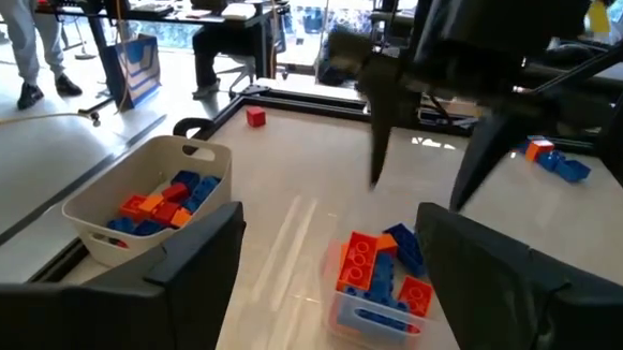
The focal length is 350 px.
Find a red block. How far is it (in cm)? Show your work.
Location: (355, 276)
Endpoints: (344, 260), (373, 268)
Span in pixels = √((373 − 344)² + (268 − 260)²) = 30 px
Actual span ≈ 3.1 cm
Distance from the camera = focal length × actual span ÷ span in pixels = 350 × 3.1 ÷ 30 = 36.2 cm
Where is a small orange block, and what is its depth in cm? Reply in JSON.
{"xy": [183, 214], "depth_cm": 44.5}
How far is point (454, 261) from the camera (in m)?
0.084
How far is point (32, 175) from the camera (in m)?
2.042
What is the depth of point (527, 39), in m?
0.168
